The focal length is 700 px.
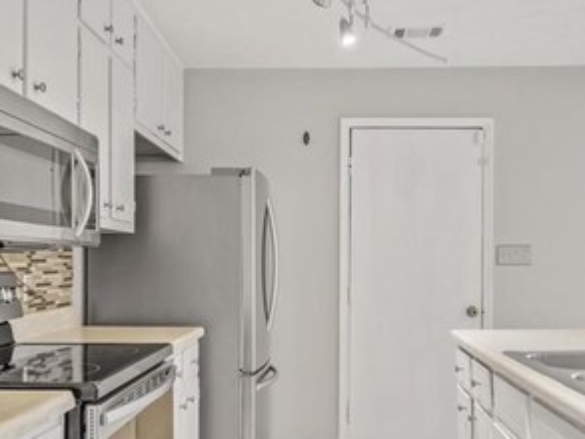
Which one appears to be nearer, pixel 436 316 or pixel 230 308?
pixel 230 308

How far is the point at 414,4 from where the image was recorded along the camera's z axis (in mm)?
3258

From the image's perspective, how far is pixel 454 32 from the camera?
12.0ft

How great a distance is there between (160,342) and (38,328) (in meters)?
0.55

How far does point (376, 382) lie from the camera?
418 centimetres

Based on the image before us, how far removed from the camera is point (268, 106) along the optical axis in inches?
170

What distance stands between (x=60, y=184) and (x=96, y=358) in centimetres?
54

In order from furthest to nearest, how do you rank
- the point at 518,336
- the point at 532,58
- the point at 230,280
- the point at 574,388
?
the point at 532,58, the point at 230,280, the point at 518,336, the point at 574,388

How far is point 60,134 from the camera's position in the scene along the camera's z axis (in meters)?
2.09

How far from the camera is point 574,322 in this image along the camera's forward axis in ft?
13.6

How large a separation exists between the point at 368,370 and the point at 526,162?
5.19 feet

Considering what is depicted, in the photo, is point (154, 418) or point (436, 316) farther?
point (436, 316)

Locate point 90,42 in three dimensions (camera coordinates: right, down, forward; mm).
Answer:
(-739, -645, 2649)

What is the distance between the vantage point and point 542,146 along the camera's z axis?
14.0 feet

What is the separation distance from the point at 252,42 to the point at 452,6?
1.10m

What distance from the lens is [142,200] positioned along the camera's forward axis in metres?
3.34

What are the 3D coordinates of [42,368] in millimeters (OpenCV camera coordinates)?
(-696, 417, 1960)

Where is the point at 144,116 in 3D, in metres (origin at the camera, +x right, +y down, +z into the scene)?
(-0.70, -0.48, 3.40)

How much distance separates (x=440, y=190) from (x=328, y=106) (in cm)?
85

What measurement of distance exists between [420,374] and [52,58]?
9.24 feet

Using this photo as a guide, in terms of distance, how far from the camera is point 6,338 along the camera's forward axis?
240 centimetres

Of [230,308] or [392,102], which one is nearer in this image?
[230,308]

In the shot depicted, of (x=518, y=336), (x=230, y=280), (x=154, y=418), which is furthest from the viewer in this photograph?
(x=230, y=280)
